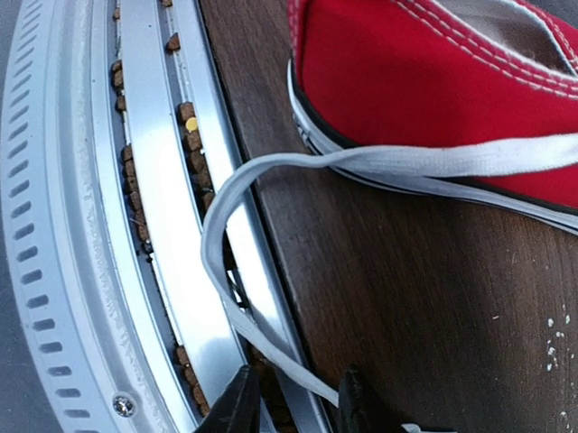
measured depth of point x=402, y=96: 6.2 centimeters
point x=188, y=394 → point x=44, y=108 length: 15.1 centimeters
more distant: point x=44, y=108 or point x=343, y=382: Point x=44, y=108
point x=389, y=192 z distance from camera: 10.8 centimeters
